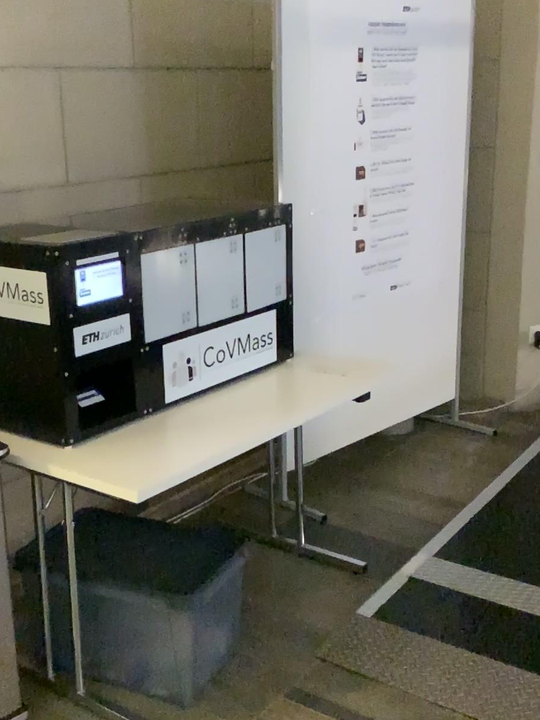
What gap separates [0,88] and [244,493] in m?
1.76

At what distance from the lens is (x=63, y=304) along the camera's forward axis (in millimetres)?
2372

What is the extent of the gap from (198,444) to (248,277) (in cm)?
73

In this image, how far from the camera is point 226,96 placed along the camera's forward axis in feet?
13.6

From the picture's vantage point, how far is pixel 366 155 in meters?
3.77

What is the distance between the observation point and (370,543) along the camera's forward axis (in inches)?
135

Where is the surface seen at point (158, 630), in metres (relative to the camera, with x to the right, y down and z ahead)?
(-0.29, 0.71, 2.52)

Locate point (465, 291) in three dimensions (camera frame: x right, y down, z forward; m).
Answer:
(0.92, -0.33, 4.62)

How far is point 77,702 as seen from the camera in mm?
2559

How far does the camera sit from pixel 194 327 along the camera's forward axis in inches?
109

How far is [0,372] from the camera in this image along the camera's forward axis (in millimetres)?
2484

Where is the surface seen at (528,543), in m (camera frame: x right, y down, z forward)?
(0.87, 0.62, 3.30)

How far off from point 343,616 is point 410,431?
1645mm

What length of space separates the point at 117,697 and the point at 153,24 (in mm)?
2460

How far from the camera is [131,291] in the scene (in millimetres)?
2536

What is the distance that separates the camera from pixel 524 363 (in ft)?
15.6
